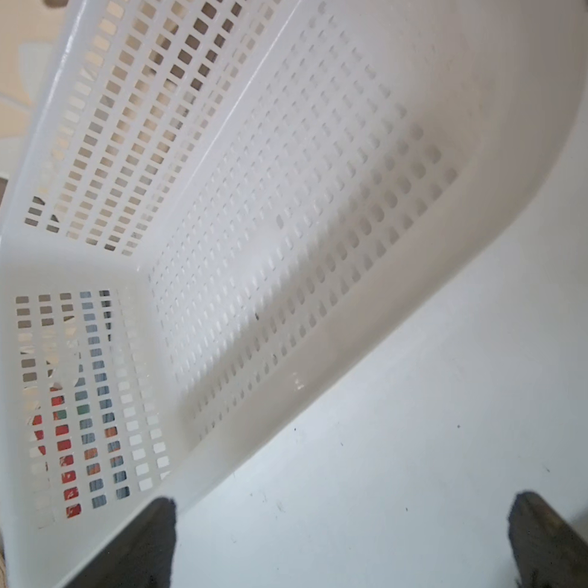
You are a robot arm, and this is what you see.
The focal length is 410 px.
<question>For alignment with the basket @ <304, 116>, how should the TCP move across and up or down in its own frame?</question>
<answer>The gripper should go 16 mm left and 68 mm up.</answer>
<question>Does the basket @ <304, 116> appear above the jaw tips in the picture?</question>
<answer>Yes.</answer>
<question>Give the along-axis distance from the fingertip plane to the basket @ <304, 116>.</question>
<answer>204 mm.</answer>
